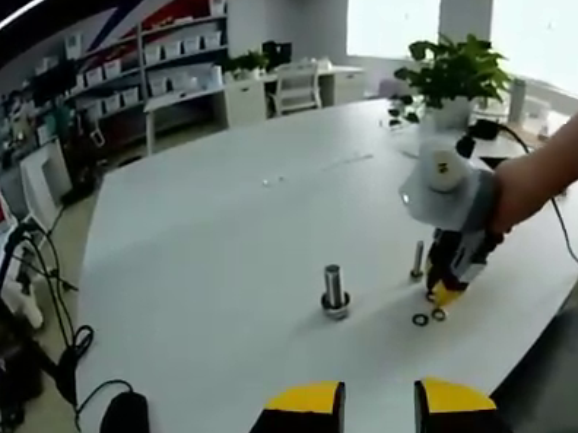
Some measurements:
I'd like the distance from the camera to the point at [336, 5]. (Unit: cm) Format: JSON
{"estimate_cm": 422.2}
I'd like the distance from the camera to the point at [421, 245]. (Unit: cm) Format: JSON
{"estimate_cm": 36.2}
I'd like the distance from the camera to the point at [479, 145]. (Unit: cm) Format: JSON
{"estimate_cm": 82.2}
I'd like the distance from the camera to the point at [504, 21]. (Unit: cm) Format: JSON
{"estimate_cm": 185.1}
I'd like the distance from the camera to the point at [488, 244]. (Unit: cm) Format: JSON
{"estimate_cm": 25.3}
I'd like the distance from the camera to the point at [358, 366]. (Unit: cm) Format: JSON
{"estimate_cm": 29.4}
